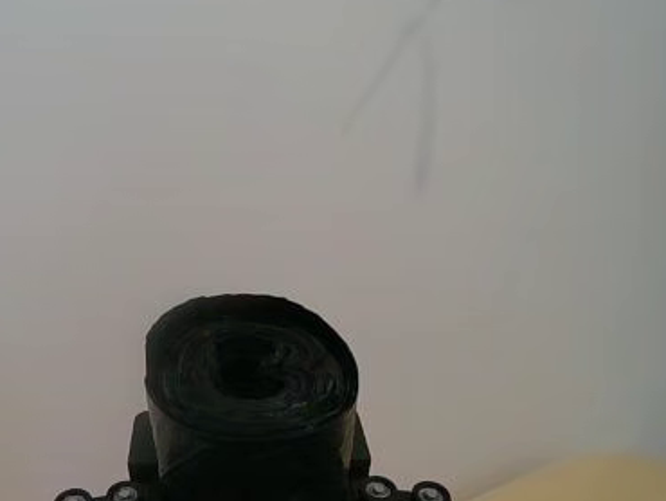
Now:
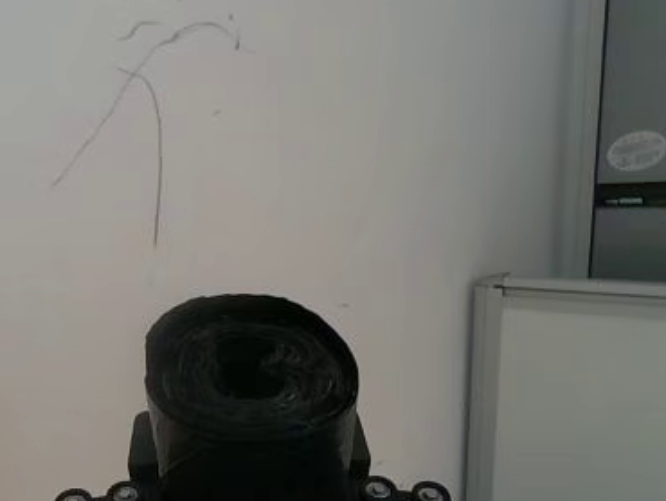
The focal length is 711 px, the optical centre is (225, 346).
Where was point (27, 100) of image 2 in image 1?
[316, 63]
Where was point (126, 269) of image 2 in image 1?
[389, 218]
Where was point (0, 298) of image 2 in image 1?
[285, 242]
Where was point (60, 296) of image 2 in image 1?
[332, 241]
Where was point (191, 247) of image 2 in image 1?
[446, 198]
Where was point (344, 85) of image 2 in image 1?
[599, 34]
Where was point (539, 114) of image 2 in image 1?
out of view
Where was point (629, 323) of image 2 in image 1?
out of view
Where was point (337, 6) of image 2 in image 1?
out of view
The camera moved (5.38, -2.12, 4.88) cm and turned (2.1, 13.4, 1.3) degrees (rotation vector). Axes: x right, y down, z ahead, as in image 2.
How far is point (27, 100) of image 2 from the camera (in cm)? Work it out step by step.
Same point in image 1: (316, 63)
Lens distortion: small
Corrected for the turn = (316, 63) rotated by (-2.1, -13.4, -1.3) degrees = (143, 93)
Parallax in x = 143 − 27 = 116 px
Pixels from centre = 143 − 225 = -82 px
Depth = (focal length × move right − pixels from centre × move ahead) ÷ parallax = (711 × 5.38 − (-82) × 4.88) ÷ 116 = (3825.18 − (-400.16)) ÷ 116 = 4225.34 ÷ 116 = 36.4 cm
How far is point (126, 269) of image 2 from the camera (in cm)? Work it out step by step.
Same point in image 1: (389, 218)
Lens distortion: small
Corrected for the turn = (389, 218) rotated by (-2.1, -13.4, -1.3) degrees = (217, 246)
Parallax in x = 217 − 126 = 91 px
Pixels from centre = 217 − 225 = -8 px
Depth = (focal length × move right − pixels from centre × move ahead) ÷ parallax = (711 × 5.38 − (-8) × 4.88) ÷ 91 = (3825.18 − (-39.04)) ÷ 91 = 3864.22 ÷ 91 = 42.5 cm
